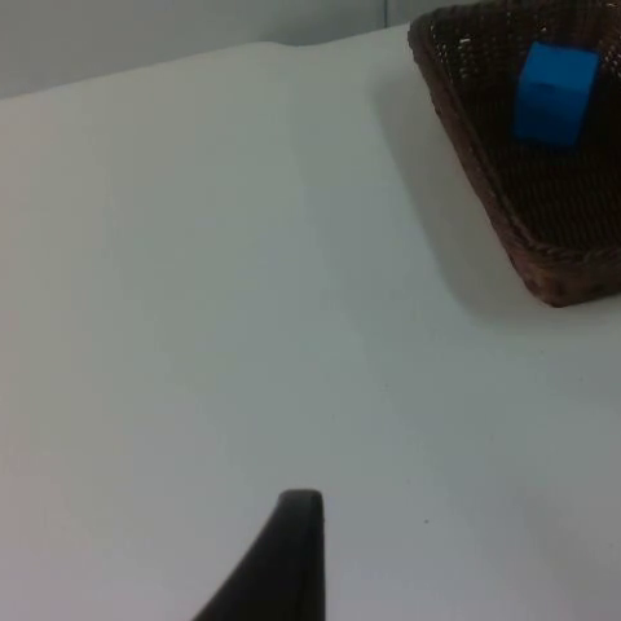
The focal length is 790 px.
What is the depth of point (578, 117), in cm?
57.0
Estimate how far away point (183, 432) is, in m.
0.468
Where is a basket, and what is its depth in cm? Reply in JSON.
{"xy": [599, 265], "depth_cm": 45.6}
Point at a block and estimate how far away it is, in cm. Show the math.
Position in the image: (556, 95)
Opposite edges: (517, 86), (588, 103)
Size in pixels = sqrt((588 - 517)^2 + (103 - 86)^2) = 73 px
Real size ≈ 5.0 cm
Depth = focal length * real size / size in pixels = 790 * 5.0 / 73 = 54.1 cm
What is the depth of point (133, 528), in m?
0.429
